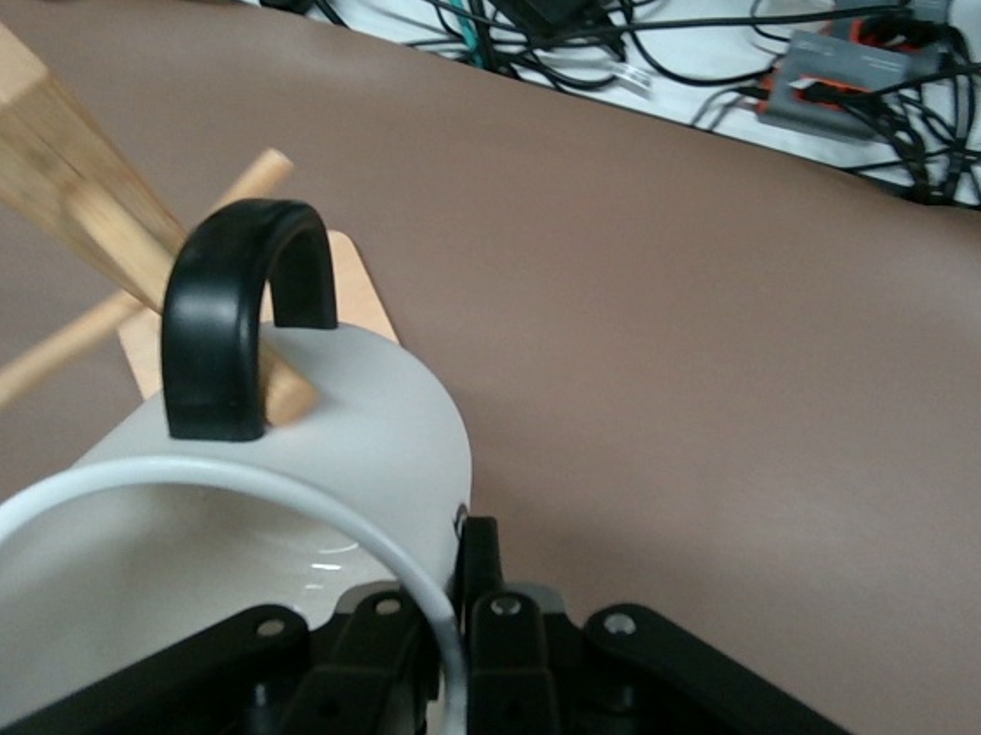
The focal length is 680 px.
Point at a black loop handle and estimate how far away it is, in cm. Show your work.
Position in the image: (255, 242)
Edge pixels: (249, 199), (249, 439)
Span in pixels = 439 − 199 = 240 px
True span ≈ 4.3 cm
Depth = focal length × true span / span in pixels = 680 × 4.3 / 240 = 12.2 cm
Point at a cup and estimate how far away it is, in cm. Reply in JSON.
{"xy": [169, 533], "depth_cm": 16.8}
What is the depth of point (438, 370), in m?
0.464
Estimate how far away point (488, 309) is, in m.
0.476
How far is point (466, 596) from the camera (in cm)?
12.7
